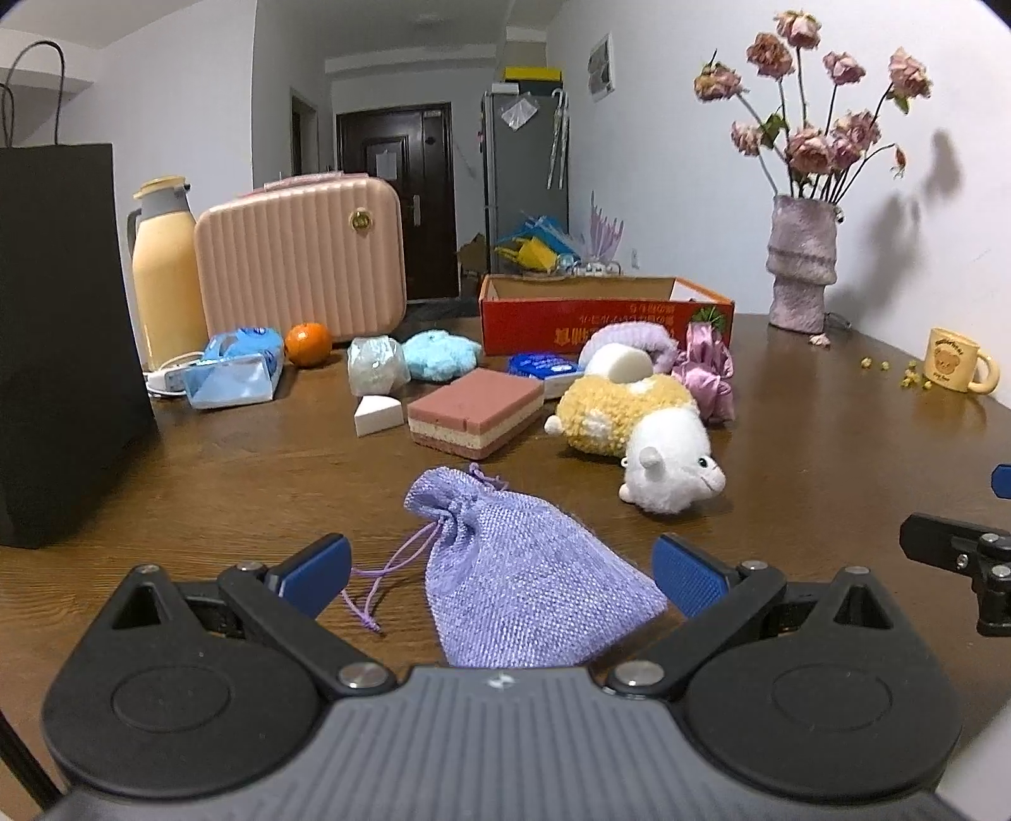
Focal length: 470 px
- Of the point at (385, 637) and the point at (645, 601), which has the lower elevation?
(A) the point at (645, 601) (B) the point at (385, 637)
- B
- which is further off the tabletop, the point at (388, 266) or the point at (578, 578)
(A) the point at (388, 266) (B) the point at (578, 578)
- A
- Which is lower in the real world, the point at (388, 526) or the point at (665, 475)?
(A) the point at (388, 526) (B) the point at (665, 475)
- A
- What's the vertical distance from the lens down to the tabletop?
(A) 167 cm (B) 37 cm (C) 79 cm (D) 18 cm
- D
